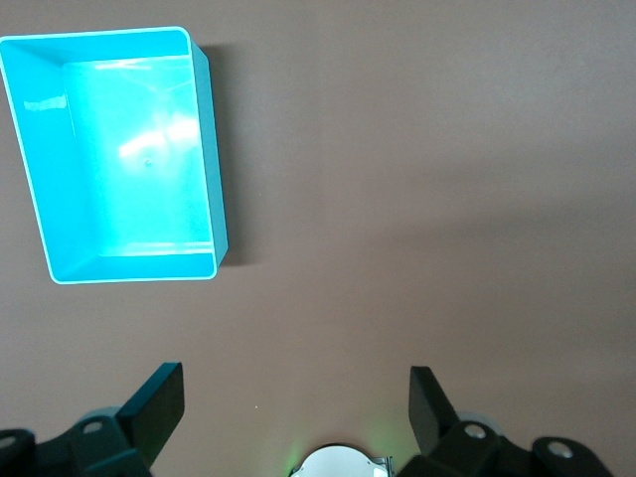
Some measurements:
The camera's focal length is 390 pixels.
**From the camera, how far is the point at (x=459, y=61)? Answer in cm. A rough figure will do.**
55 centimetres

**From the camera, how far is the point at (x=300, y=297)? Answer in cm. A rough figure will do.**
65 centimetres

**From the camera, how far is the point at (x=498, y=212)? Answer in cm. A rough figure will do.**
61 centimetres

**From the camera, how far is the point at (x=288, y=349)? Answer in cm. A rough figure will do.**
68 centimetres

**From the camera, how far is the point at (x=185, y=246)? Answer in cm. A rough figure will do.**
64 centimetres

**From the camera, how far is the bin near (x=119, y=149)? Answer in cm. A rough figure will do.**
60 centimetres

